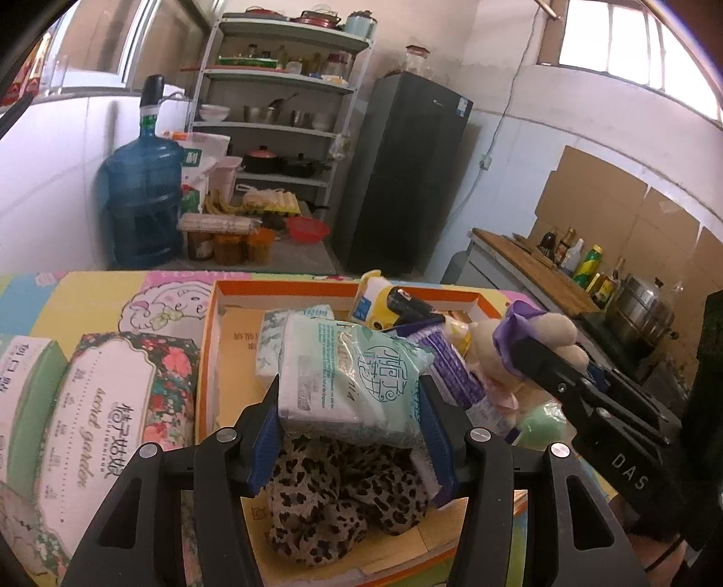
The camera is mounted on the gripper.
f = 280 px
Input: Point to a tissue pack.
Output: [348, 379]
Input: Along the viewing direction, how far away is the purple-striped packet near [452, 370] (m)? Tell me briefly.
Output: Its depth is about 0.16 m.
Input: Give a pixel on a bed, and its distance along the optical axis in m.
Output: I don't see the bed anywhere in the frame.
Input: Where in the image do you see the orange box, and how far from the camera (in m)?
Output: [213, 361], 0.17 m
